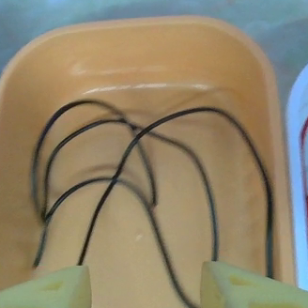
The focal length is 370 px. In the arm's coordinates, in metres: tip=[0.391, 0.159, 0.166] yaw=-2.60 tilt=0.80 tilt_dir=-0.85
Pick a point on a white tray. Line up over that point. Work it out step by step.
White tray: pixel (296, 129)
Where the gripper would land: (189, 274)
Gap right in the picture: about 0.063 m
Gap up in the picture: about 0.068 m
Picture right, in the arm's axes = (cos(yaw), sin(yaw)) = (cos(-2.60), sin(-2.60)) = (-0.857, -0.516)
Picture up, in the arm's axes = (-sin(yaw), cos(yaw)) = (0.516, -0.857)
Move = gap right * picture right + gap up * picture up = 0.063 * (-0.857, -0.516) + 0.068 * (0.516, -0.857) = (-0.019, -0.091) m
Target = tip + move = (0.391, 0.159) + (-0.019, -0.091) = (0.372, 0.068) m
Length of the move = sqrt((-0.019)^2 + (-0.091)^2) = 0.093 m
Already lined up (within 0.02 m)? 0.093 >= 0.02, so no
